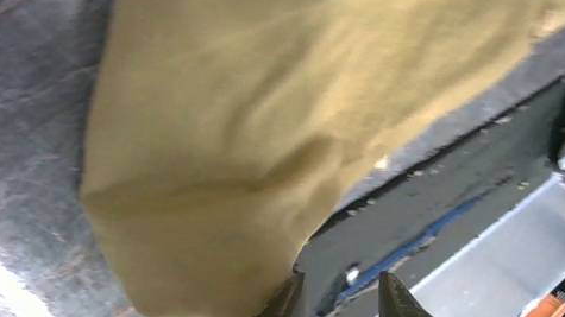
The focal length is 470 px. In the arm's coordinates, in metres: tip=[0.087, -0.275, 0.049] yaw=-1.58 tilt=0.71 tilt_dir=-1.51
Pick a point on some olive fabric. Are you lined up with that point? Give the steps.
Olive fabric: pixel (270, 65)
Spot straight below the gripper: (298, 242)
Gap right in the image ≈ 0.003 m
Gap up in the image ≈ 0.061 m
Image right, in the arm's axes = (cos(yaw), sin(yaw)) = (cos(-1.58), sin(-1.58)) = (-0.009, -1.000)
Image up, in the arm's axes = (-sin(yaw), cos(yaw)) = (1.000, -0.009)
Move = gap right × image right + gap up × image up = 0.003 × (-0.009, -1.000) + 0.061 × (1.000, -0.009) = (0.061, -0.004) m
Goal = tip + move = (0.087, -0.275) + (0.061, -0.004) = (0.148, -0.279) m
Length of the move = √(0.061² + (-0.004)²) = 0.061 m
Lined up (within 0.02 m)? 0.061 ≥ 0.02, so no
